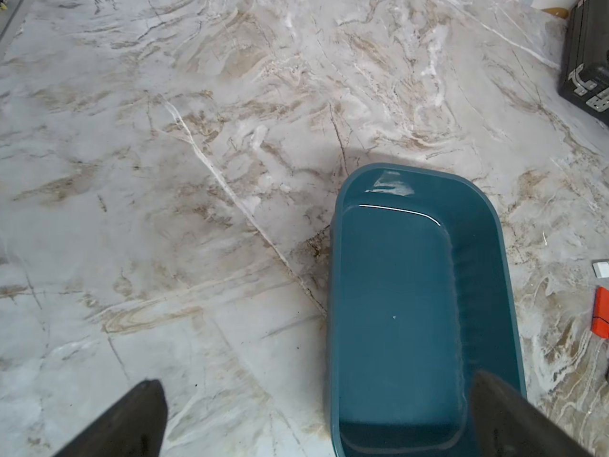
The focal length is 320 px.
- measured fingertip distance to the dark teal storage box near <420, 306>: 25.5cm.
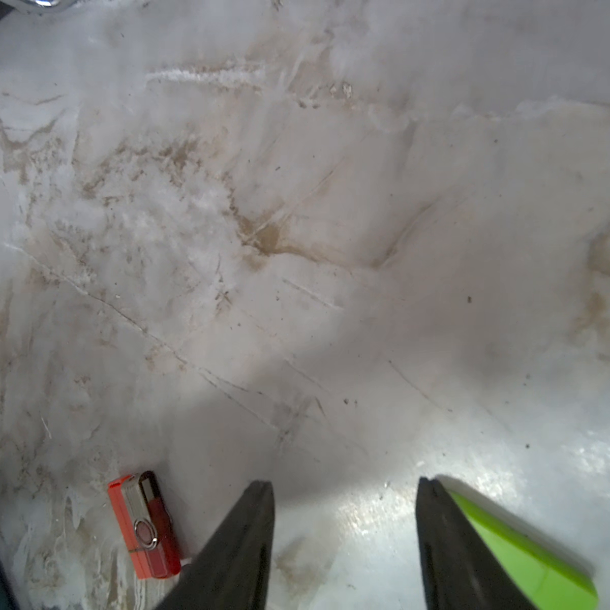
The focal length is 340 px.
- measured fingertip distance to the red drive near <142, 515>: 16.0cm.
